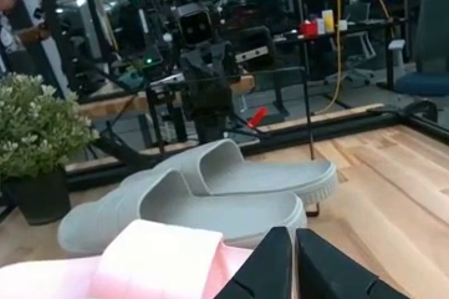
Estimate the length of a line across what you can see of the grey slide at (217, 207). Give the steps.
Real size ≈ 23.7 cm
Edges: (67, 215), (301, 203)
Size in pixels = √((301 - 67)² + (215 - 203)²) = 234 px
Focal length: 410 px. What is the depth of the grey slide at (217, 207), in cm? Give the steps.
Depth = focal length · real size / size in pixels = 410 · 23.7 / 234 = 41.5 cm
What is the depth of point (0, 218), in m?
0.655
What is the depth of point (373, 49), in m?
5.059
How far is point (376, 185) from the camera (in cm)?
56.2
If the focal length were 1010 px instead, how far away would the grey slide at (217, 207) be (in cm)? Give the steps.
Depth = focal length · real size / size in pixels = 1010 · 23.7 / 234 = 102.3 cm
